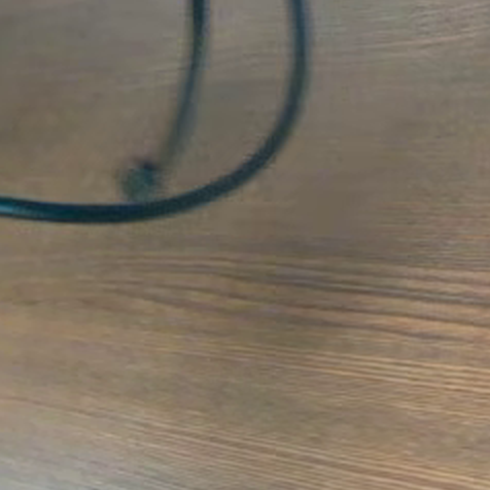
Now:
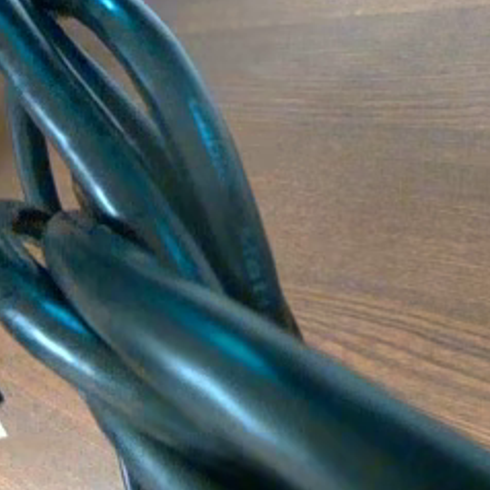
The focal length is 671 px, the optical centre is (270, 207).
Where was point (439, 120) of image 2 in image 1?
[223, 74]
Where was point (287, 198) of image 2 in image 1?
[86, 170]
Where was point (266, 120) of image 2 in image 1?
[58, 98]
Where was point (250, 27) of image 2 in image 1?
[34, 9]
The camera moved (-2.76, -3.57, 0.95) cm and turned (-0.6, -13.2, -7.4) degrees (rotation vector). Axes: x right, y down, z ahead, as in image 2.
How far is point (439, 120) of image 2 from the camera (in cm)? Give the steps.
Match in image 1: (223, 74)
Lens distortion: small
Without the rotation = (223, 74) rotated by (0.6, 13.2, 7.4) degrees = (397, 70)
Parallax in y = 70 − 120 = -50 px
Pixels from centre = 70 − 207 = -137 px
Depth = (focal length × move down − pixels from centre × move ahead) ÷ parallax = (671 × (-3.57) − (-137) × 0.95) ÷ (-50) = (-2395.47 − (-130.15)) ÷ (-50) = -2265.32 ÷ (-50) = 45.3 cm
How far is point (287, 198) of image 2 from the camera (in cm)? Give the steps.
Match in image 1: (86, 170)
Lens distortion: small
Without the rotation = (86, 170) rotated by (0.6, 13.2, 7.4) degrees = (251, 151)
Parallax in y = 151 − 198 = -47 px
Pixels from centre = 151 − 207 = -56 px
Depth = (focal length × move down − pixels from centre × move ahead) ÷ parallax = (671 × (-3.57) − (-56) × 0.95) ÷ (-47) = (-2395.47 − (-53.2)) ÷ (-47) = -2342.27 ÷ (-47) = 49.8 cm
